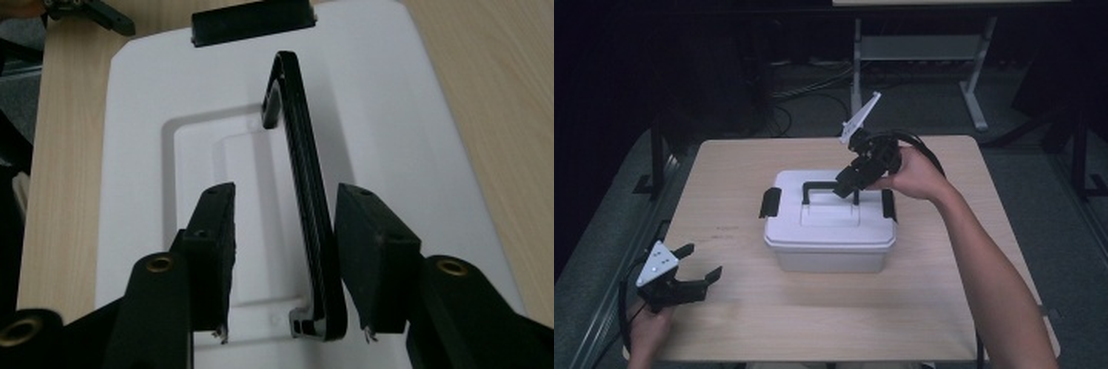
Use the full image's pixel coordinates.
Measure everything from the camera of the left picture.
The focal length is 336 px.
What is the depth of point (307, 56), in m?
0.179
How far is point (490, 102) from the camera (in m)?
0.311
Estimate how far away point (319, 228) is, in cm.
9.4
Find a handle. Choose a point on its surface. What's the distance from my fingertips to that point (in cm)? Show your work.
Where the fingertips would meet: at (278, 204), depth ≈ 11.2 cm
Handle: at (303, 200), depth ≈ 10.0 cm
Forward = object depth - fingertip depth = 10.0 - 11.2 = -1.2 cm
Right of the fingertips ≈ 0.7 cm
Down from the fingertips ≈ -0.2 cm
Distance = √(forward² + right² + down²) = √((-1.2)² + 0.7² + (-0.2)²) = 1.4 cm
